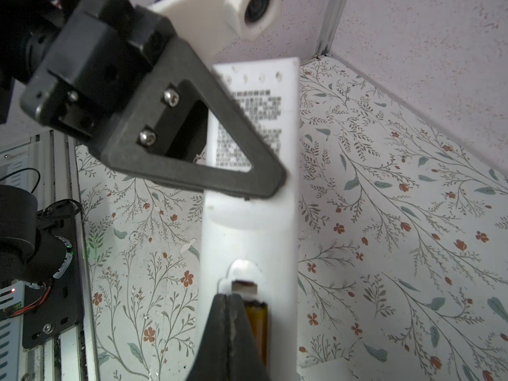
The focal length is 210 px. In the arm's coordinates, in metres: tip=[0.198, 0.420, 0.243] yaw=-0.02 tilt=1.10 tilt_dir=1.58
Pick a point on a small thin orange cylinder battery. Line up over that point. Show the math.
Small thin orange cylinder battery: pixel (258, 324)
Where the gripper would land: (237, 335)
Error right in the picture: about 0.013 m
Error up in the picture: about -0.007 m, ignoring height (the point only appears above the landing spot because of the viewpoint)
Picture right, in the arm's axes = (cos(yaw), sin(yaw)) = (cos(-0.02), sin(-0.02)) = (1.000, -0.020)
Picture up, in the arm's axes = (-sin(yaw), cos(yaw)) = (0.020, 1.000)
Move = error right * picture right + error up * picture up = 0.013 * (1.000, -0.020) + (-0.007) * (0.020, 1.000) = (0.013, -0.007) m
Goal = tip + move = (0.198, 0.420) + (0.013, -0.007) = (0.211, 0.413) m
Length of the move = sqrt(0.013^2 + (-0.007)^2) = 0.015 m
Lined up before the move (within 0.02 m)? 0.015 < 0.02, so yes
